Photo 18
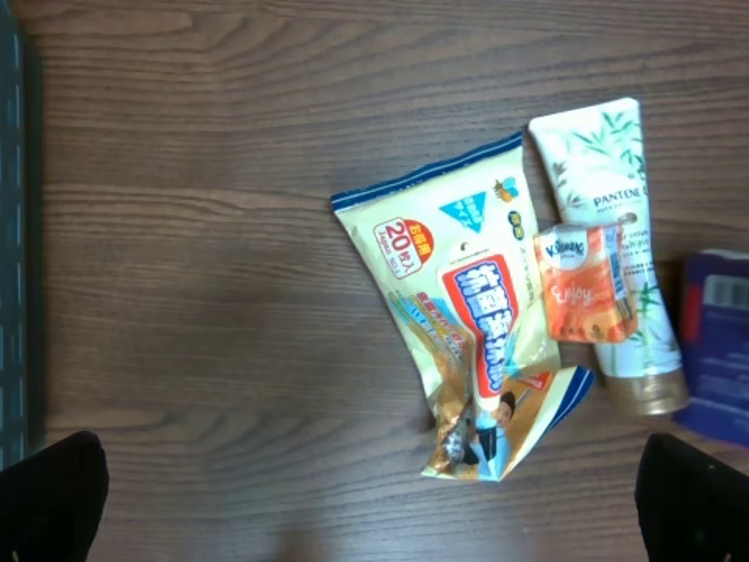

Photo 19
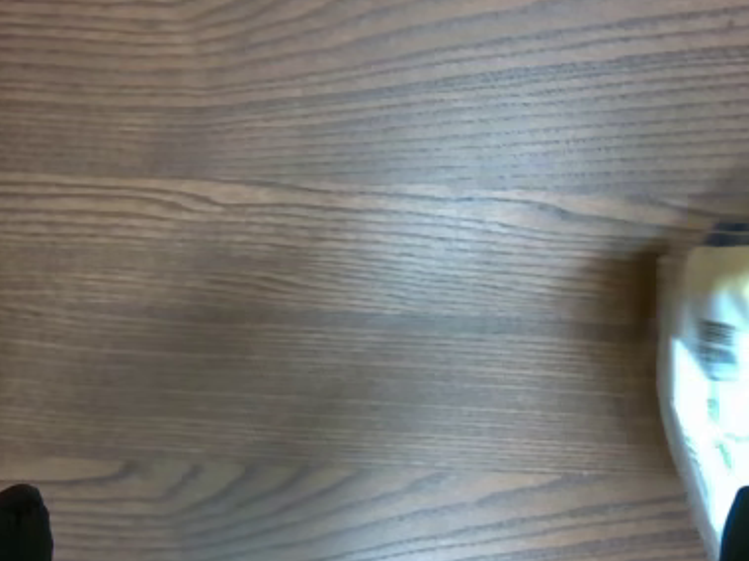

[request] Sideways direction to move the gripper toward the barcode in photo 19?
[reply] right
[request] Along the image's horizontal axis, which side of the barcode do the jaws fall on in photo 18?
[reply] left
